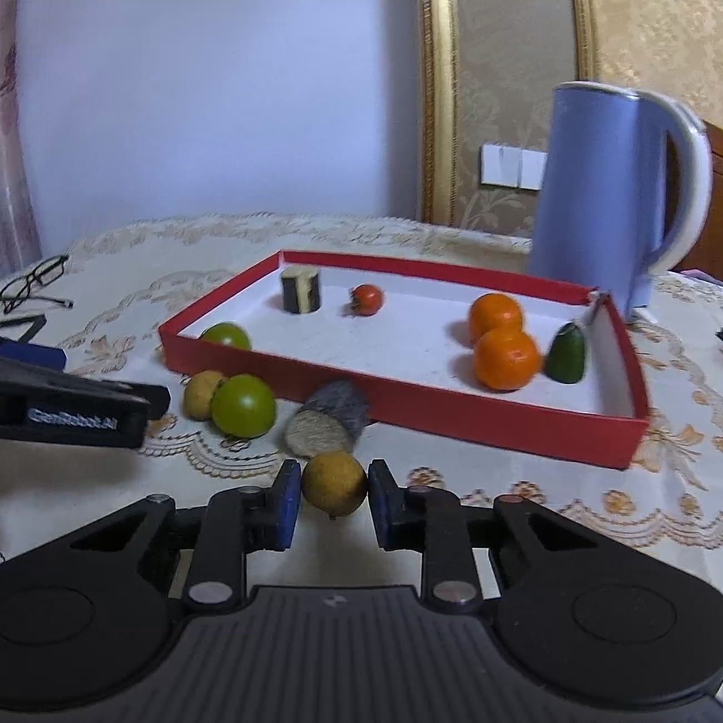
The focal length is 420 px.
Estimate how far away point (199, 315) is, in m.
0.316
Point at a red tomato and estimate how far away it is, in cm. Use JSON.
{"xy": [366, 299], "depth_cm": 33.6}
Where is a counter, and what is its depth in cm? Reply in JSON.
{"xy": [560, 491], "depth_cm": 18.4}
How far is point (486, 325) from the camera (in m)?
0.284
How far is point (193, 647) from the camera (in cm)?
4.4
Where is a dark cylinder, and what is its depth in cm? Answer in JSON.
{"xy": [301, 289], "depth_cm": 34.4}
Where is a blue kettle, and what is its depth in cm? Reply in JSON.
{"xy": [611, 194], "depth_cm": 29.0}
